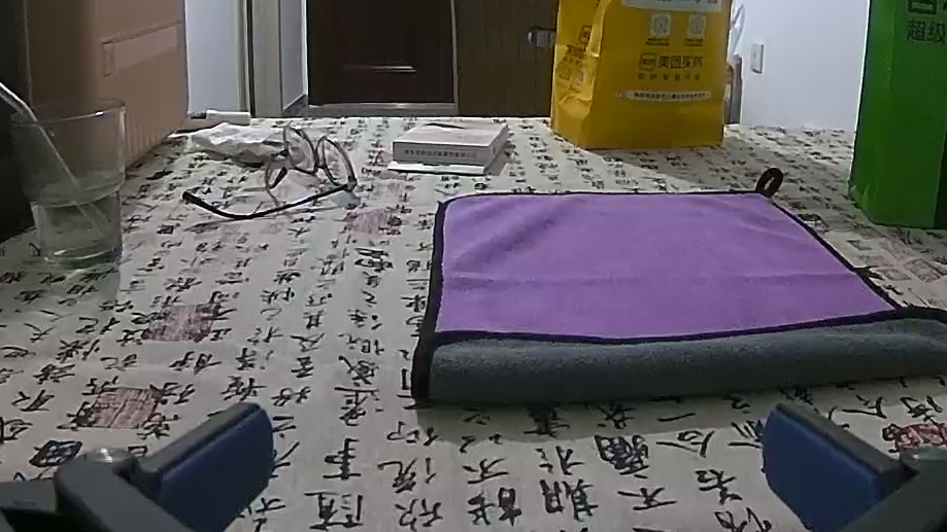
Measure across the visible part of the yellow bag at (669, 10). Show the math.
True span ≈ 19.1 cm
Edges: (560, 3), (729, 14)
Span in pixels = √((729 − 560)² + (14 − 3)²) = 169 px
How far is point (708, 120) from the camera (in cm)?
85.7
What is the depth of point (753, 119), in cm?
226.9
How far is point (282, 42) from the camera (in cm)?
447.3
